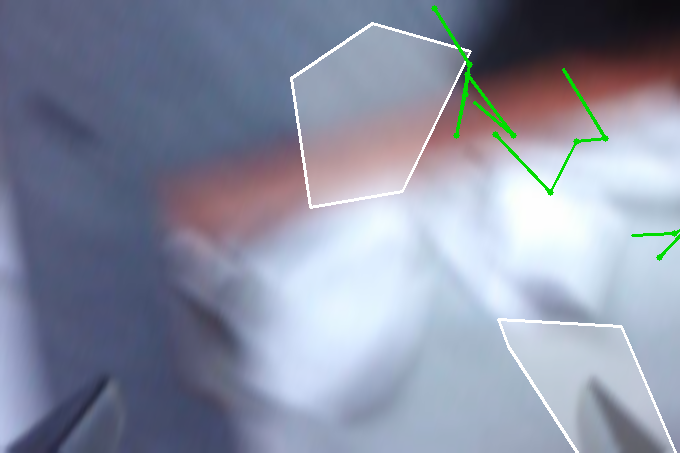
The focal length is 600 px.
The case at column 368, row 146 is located 0.087 metres from the end effector's fingertips.
